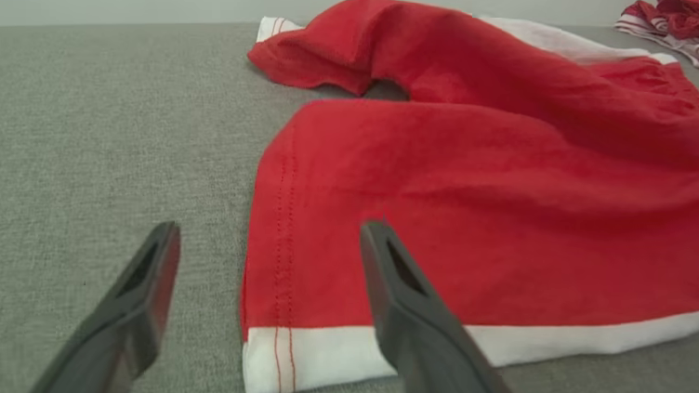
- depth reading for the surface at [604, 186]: 228 mm
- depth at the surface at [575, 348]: 180 mm
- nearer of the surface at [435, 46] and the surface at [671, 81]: the surface at [435, 46]
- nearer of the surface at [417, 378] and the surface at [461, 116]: the surface at [417, 378]
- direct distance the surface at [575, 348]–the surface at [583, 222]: 60 mm
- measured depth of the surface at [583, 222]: 216 mm
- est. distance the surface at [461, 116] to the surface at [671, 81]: 166 mm
